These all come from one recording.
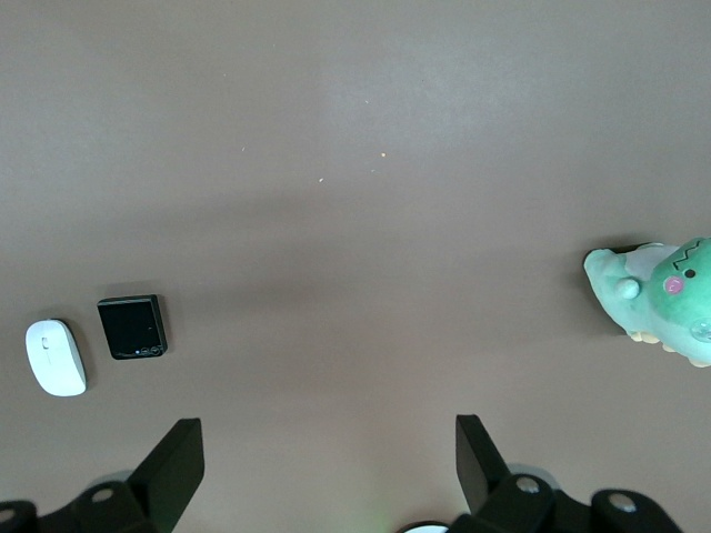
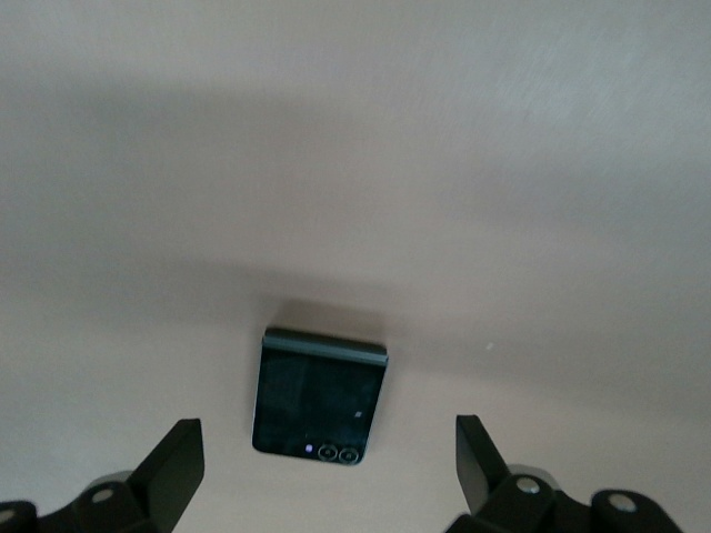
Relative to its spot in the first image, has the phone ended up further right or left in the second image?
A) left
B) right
B) right
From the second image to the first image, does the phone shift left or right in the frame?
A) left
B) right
A) left
